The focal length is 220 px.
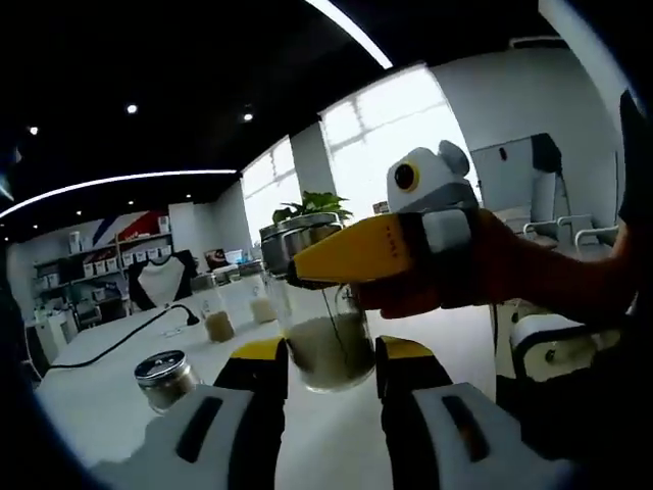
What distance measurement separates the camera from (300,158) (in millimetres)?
3041

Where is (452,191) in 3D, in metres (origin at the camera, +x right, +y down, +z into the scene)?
(0.089, -0.039, 0.140)

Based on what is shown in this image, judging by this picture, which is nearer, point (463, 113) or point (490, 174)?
point (490, 174)

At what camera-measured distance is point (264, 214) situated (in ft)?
12.638

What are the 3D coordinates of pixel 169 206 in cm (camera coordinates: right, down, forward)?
(-389.1, -88.7, 395.5)

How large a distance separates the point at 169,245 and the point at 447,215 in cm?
528.6

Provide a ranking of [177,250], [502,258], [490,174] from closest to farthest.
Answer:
[502,258] < [490,174] < [177,250]

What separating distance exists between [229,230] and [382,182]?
3847mm

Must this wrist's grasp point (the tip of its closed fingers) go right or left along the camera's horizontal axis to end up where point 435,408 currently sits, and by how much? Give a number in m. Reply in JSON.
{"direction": "right", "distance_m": 0.035}

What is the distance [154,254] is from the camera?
3.454m

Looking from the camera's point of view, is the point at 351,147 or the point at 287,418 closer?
the point at 287,418

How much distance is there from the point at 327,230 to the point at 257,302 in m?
0.336

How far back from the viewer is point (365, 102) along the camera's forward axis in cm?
229.8

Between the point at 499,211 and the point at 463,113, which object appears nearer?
the point at 499,211

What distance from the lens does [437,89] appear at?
173.4cm

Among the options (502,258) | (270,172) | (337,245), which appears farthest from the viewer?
(270,172)

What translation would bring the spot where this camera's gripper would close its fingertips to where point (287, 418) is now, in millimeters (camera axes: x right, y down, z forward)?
(-36, 94, 8)

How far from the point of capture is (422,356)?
0.080 metres

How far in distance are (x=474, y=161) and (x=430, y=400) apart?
205.5cm

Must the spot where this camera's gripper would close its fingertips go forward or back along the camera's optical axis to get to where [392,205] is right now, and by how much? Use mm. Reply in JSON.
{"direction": "forward", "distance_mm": 67}

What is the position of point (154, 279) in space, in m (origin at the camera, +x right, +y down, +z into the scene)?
(-0.979, 0.192, 0.858)

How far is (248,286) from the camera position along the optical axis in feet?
1.244

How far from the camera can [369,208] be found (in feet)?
8.436

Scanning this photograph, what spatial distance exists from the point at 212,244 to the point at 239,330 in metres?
5.185

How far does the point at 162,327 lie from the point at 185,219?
498.3cm

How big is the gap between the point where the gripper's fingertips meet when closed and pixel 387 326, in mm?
177

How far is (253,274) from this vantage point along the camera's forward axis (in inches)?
14.94
